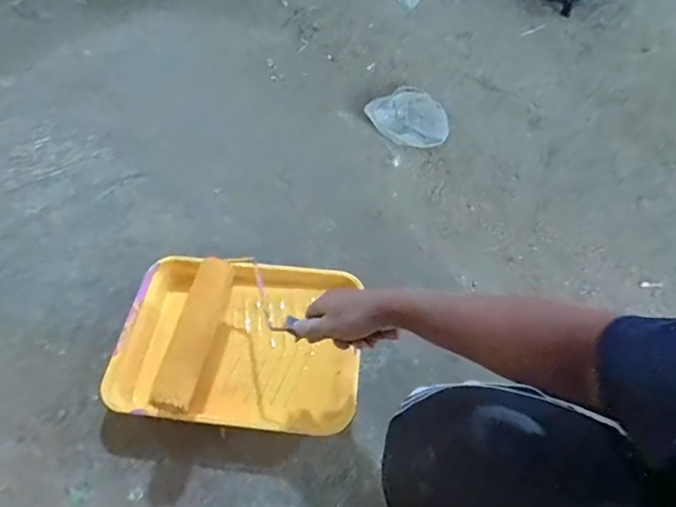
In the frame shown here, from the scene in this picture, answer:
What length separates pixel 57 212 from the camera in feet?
3.512

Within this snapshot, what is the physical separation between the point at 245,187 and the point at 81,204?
0.354 meters

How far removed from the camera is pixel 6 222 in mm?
1065

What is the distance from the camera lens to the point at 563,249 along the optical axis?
1.061 meters

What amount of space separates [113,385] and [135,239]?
0.334 metres

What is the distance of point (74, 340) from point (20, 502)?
263mm

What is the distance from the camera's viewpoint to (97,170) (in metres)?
1.148

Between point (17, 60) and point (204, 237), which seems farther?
point (17, 60)

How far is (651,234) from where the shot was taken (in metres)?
1.082

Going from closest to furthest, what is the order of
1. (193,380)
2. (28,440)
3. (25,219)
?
(193,380), (28,440), (25,219)

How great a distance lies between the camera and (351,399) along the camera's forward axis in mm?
742

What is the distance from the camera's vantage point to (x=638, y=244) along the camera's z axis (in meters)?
1.086

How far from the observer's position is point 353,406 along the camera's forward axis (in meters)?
0.740

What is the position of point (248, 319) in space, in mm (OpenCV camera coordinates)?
(-155, 115, 867)

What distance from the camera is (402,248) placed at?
1030 millimetres

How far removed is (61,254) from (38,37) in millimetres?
929

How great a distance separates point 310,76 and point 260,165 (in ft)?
1.337

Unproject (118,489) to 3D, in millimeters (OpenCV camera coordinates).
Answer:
(-330, 353, 745)

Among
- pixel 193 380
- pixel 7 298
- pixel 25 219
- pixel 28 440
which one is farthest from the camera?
pixel 25 219

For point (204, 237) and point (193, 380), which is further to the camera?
point (204, 237)

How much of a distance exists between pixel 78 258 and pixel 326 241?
488mm

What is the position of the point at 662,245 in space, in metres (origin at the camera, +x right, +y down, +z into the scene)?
(0.715, -0.017, 1.096)

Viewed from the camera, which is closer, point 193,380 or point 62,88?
point 193,380
